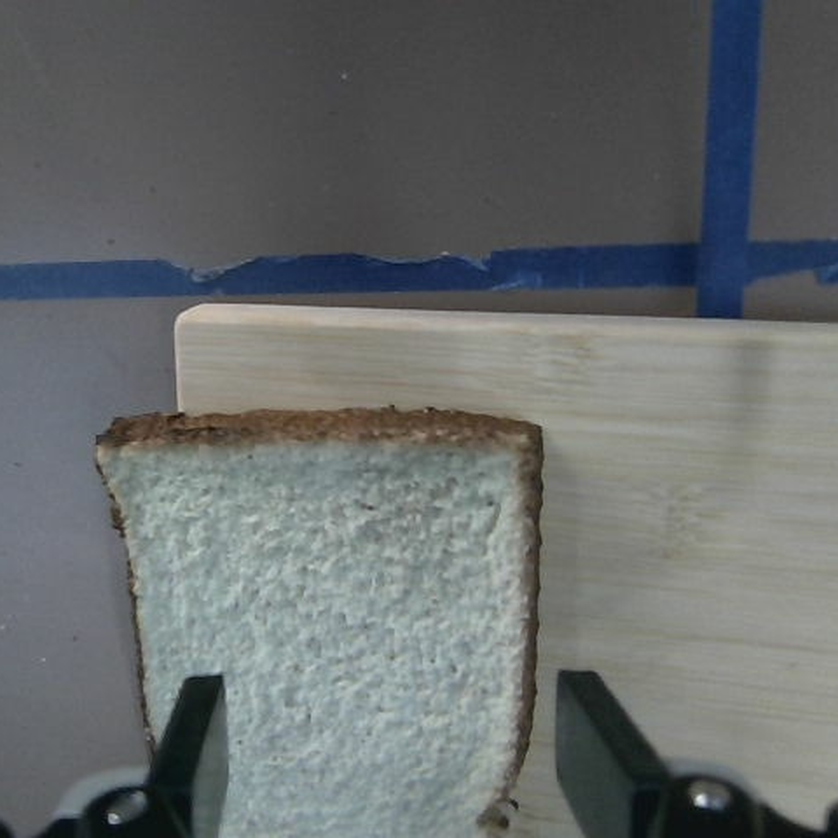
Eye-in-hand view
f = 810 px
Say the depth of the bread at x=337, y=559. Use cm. 19.0 cm
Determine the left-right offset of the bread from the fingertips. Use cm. Left 1.0 cm
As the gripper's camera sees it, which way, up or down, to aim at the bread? Up
